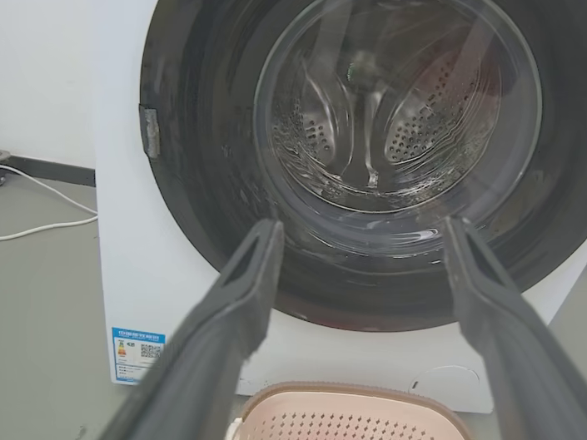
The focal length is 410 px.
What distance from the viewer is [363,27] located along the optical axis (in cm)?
39.8

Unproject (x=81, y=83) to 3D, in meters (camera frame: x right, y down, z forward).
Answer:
(-0.486, -0.317, 1.026)

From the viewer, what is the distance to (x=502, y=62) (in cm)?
38.9

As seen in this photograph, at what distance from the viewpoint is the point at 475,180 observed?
486mm

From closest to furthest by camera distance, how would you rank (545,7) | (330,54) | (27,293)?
(545,7), (330,54), (27,293)

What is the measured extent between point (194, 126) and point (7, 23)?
842mm

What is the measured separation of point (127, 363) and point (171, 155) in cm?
35.7

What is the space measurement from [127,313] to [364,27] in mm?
461

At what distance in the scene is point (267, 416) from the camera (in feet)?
1.784

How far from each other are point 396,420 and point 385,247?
0.819 ft

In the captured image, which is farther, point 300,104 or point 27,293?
point 27,293

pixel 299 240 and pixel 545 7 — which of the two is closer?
pixel 545 7

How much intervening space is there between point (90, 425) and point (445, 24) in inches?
27.31

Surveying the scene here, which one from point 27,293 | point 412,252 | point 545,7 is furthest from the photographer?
point 27,293

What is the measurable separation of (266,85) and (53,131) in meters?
0.877

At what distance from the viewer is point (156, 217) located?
50.0cm

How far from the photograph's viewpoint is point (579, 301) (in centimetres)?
101.1

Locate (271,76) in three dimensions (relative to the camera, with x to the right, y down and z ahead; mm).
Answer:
(-22, -146, 424)

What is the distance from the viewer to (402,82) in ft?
1.434

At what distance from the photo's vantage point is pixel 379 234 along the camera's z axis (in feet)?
1.703

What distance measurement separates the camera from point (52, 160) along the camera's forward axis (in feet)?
3.759

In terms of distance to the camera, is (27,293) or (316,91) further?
(27,293)

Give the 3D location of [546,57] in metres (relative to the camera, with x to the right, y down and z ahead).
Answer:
(0.240, -0.156, 0.350)
